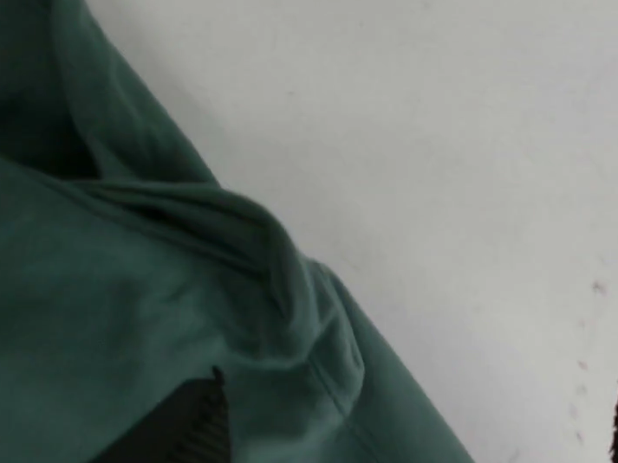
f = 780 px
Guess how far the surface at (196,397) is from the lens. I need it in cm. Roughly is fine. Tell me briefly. Approximately 11 cm.
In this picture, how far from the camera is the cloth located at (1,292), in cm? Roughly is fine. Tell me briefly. Looks like 19 cm.
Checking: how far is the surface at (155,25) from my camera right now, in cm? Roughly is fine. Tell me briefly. Maybe 21 cm.
